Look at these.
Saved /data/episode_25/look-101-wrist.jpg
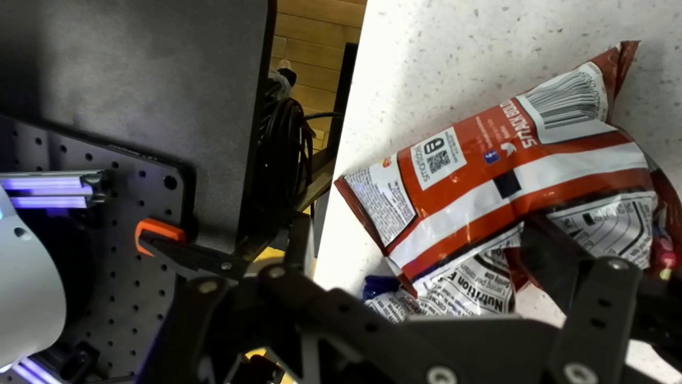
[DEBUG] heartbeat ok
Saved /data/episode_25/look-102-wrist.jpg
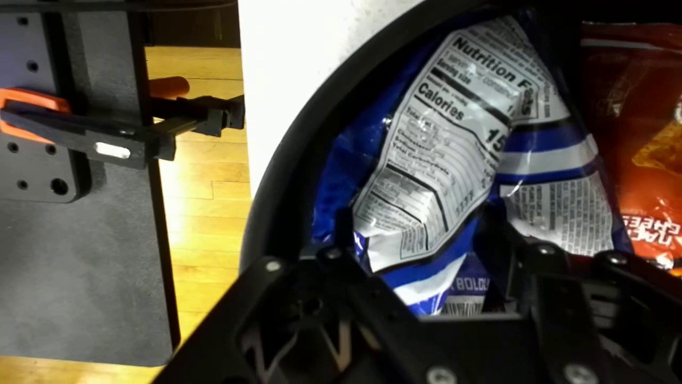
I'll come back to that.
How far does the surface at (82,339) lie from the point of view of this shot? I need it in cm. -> It's roughly 31.3 cm from the lens.
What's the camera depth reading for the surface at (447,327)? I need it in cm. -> Maybe 9.4 cm.
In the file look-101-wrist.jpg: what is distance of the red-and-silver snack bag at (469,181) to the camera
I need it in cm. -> Close to 17.8 cm.
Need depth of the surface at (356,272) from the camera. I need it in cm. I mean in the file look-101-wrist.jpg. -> 25.0 cm.
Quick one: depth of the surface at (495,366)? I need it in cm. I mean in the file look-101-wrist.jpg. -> Maybe 8.2 cm.
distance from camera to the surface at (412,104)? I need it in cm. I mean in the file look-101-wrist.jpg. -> The surface at (412,104) sits about 21.7 cm away.
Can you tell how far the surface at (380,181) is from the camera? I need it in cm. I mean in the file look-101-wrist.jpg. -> 20.6 cm.
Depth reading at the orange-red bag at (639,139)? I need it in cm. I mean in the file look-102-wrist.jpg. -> The depth is 16.5 cm.
